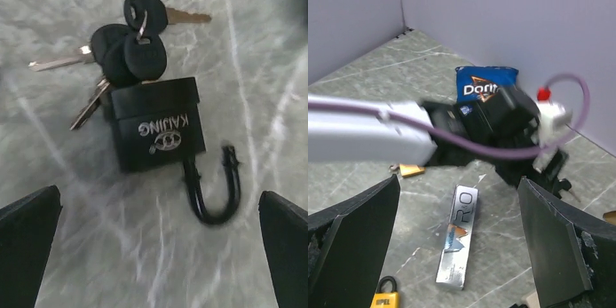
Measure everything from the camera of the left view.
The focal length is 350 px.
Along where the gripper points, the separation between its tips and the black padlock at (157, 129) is 5.5 cm.
